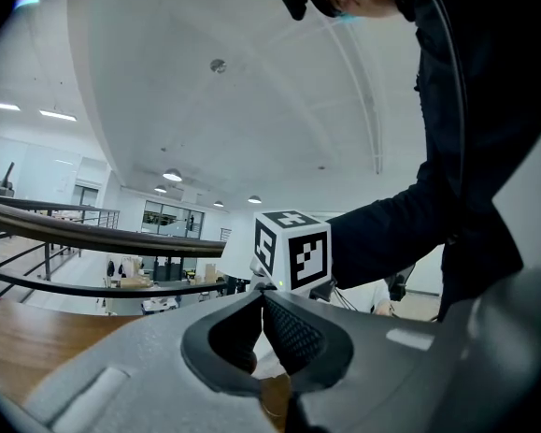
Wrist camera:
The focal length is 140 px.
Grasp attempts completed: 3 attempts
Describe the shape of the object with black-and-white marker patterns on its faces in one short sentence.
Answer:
It is shaped like a cube.
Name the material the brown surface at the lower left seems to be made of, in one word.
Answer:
Wood
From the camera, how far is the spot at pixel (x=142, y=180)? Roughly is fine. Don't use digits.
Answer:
Sixteen feet
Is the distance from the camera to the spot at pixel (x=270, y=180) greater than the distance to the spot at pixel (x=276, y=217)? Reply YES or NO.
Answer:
YES
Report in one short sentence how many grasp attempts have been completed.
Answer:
3 grasp attempts have been completed.
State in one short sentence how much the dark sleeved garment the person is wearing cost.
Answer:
The photo can't show how much the garment cost.
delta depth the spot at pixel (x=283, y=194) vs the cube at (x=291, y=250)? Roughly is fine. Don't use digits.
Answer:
Nineteen feet
